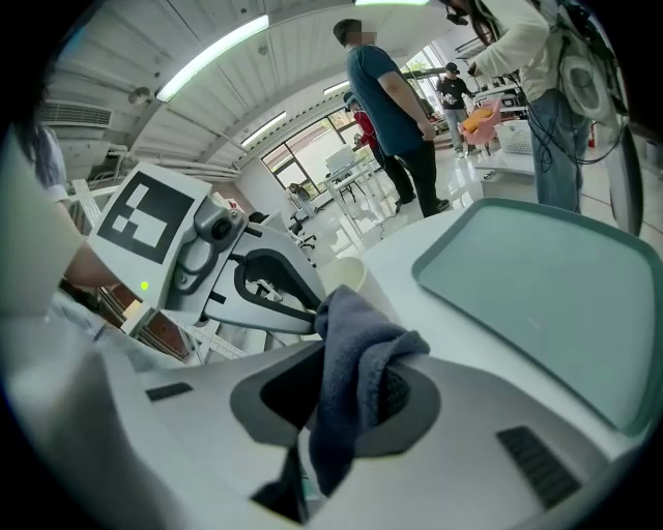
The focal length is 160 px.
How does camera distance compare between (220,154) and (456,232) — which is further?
(220,154)

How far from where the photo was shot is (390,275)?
0.849 feet

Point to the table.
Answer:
[399, 267]

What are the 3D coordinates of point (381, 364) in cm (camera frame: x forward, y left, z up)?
(6.8, -2.3, -5.1)

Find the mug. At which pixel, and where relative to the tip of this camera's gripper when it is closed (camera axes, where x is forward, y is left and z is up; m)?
(347,276), offset (0.076, -0.020, 0.036)

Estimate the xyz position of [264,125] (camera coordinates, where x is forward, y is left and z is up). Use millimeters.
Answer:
(2444, 1477, 2819)

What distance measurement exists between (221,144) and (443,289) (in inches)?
154.60

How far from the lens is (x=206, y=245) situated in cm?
10.1

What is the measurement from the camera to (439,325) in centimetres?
15.2

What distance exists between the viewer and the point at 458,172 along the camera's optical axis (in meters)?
1.696

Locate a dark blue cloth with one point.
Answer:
(357, 378)

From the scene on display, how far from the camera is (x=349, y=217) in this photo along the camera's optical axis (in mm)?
2503

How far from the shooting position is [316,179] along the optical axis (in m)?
3.926

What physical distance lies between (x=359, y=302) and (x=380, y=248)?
23.8 centimetres

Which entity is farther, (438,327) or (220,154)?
(220,154)

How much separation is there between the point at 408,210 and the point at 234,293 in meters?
2.000

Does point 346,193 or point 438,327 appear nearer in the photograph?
point 438,327

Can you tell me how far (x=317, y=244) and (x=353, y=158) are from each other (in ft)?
4.745

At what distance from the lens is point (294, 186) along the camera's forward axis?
363.7 centimetres

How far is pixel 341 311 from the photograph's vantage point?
4.25 inches
